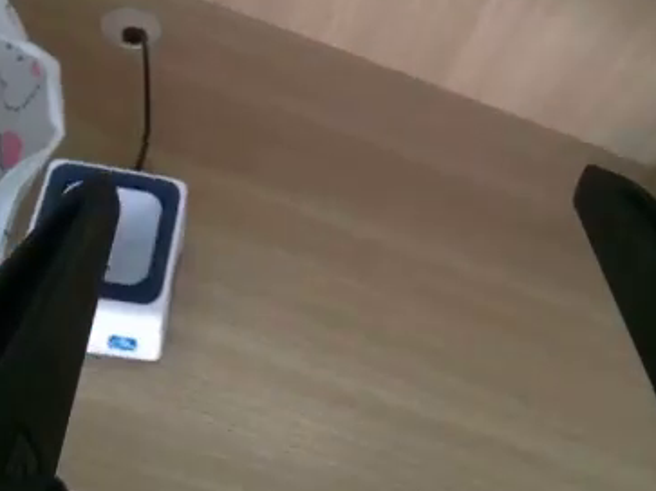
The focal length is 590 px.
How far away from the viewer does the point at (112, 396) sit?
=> 40.6 centimetres.
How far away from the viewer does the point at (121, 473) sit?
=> 38.4 centimetres.
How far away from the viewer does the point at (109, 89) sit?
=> 54.2 centimetres.
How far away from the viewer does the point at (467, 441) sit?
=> 47.5 centimetres.
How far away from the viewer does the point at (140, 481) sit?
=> 38.5 centimetres.
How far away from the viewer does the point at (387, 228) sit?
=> 56.7 centimetres.
